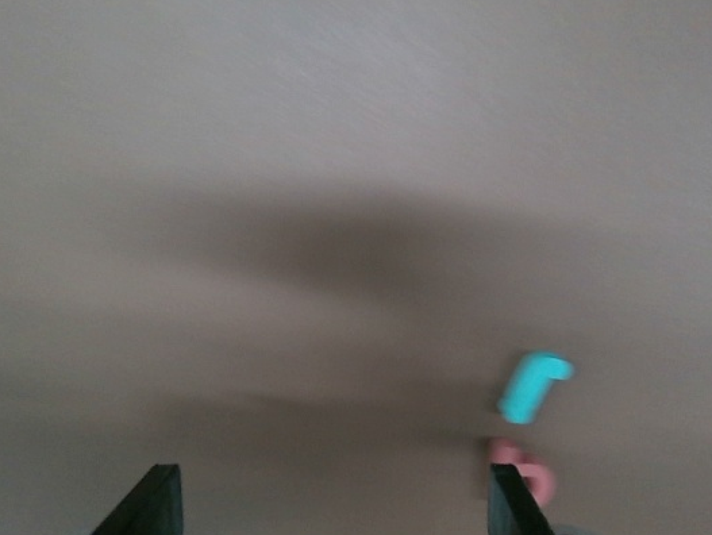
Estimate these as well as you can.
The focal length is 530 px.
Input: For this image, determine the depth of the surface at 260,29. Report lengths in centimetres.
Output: 19.0 centimetres.
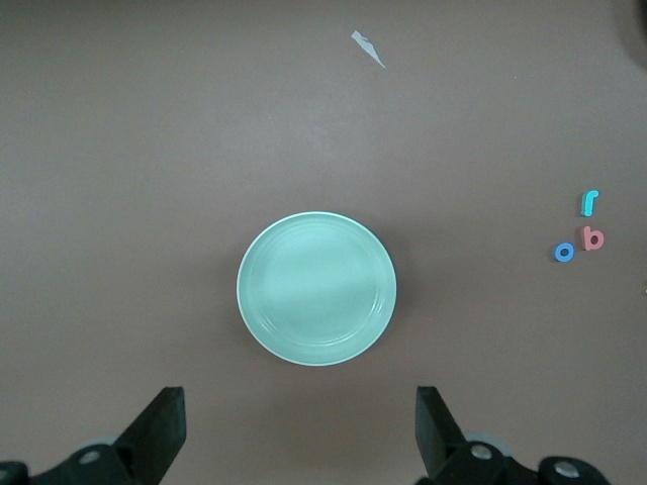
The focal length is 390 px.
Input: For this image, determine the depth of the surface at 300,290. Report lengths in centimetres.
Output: 50.7 centimetres.
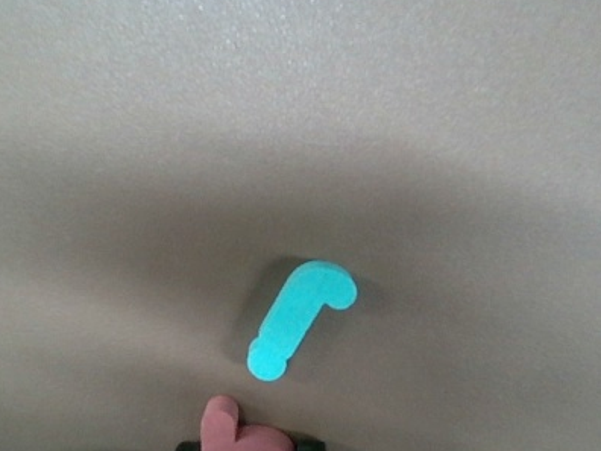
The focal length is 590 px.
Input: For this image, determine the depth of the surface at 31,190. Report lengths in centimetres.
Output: 13.8 centimetres.
